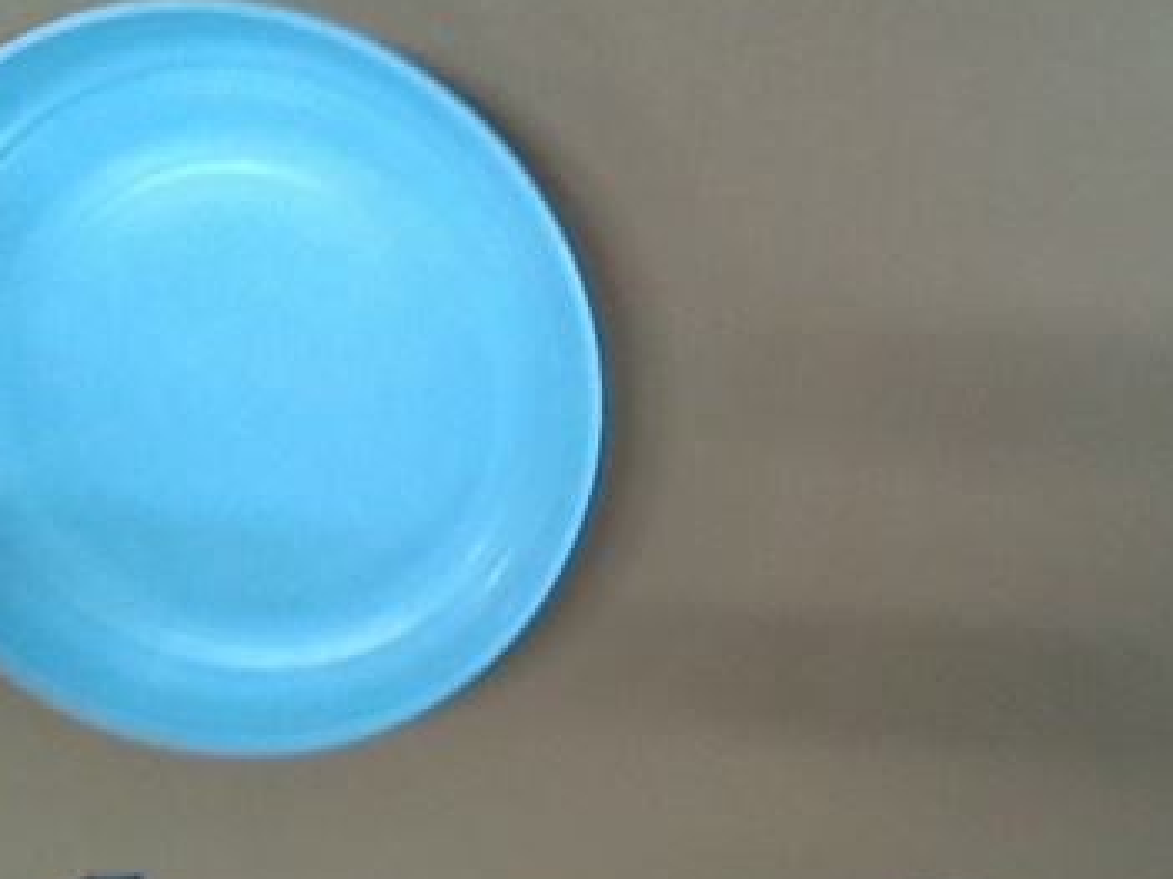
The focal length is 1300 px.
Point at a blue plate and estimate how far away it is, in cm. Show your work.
Position in the image: (218, 359)
Opposite edges: (217, 1), (217, 750)
Size in pixels = 750 - 1 = 749 px
True size ≈ 20.0 cm
Depth = focal length × true size / size in pixels = 1300 × 20.0 / 749 = 34.7 cm
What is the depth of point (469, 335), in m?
0.343
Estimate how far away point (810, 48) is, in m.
0.330
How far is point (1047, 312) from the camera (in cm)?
34.6
